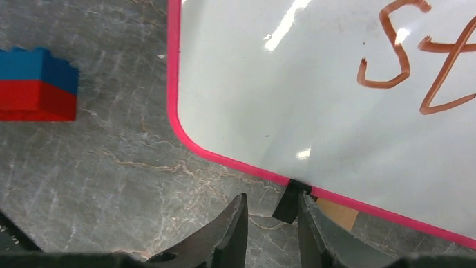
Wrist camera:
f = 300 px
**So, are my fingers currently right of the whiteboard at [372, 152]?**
No.

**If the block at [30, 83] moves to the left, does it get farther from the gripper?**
Yes.

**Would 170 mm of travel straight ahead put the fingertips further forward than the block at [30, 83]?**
Yes.

